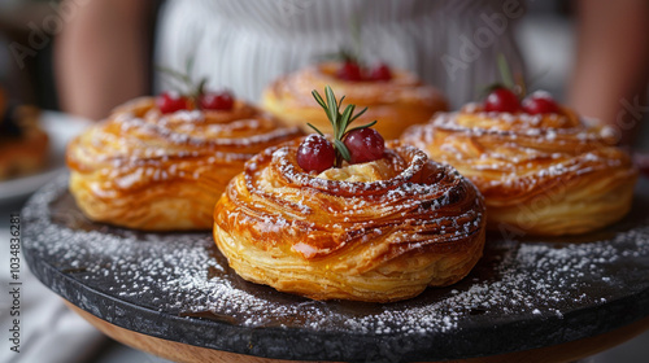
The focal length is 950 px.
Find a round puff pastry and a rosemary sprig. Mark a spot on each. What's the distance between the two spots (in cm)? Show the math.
Round puff pastry: at (352, 226), depth ≈ 34.1 cm
Rosemary sprig: at (339, 121), depth ≈ 36.4 cm
Offset in the image plane ≈ 4.0 cm
Depth offset = 36.4 - 34.1 = 2.3 cm
Total distance = sqrt(offset in the image plane^2 + depth offset^2) = sqrt(4.0^2 + 2.3^2) = 4.6 cm
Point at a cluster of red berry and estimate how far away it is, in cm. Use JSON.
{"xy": [326, 152], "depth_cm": 36.1}
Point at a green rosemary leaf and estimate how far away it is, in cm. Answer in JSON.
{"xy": [331, 108], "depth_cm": 36.4}
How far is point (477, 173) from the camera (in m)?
0.411
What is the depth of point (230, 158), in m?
0.417
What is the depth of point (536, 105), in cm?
43.4
